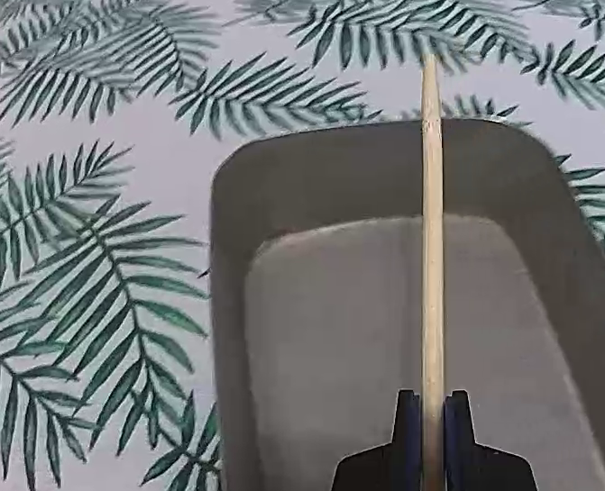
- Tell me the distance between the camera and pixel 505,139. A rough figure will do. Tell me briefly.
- The distance from the camera to pixel 505,139 is 197 mm.
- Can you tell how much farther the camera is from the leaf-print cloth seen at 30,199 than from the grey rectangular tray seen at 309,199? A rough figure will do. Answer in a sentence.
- Depth-wise, the leaf-print cloth seen at 30,199 exceeds the grey rectangular tray seen at 309,199 by 48 mm.
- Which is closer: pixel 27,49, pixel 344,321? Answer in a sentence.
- The nearer to the camera, of pixel 27,49 and pixel 344,321, is pixel 344,321.
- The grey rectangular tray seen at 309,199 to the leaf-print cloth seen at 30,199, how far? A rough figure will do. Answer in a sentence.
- The distance separating the grey rectangular tray seen at 309,199 and the leaf-print cloth seen at 30,199 is roughly 157 mm.
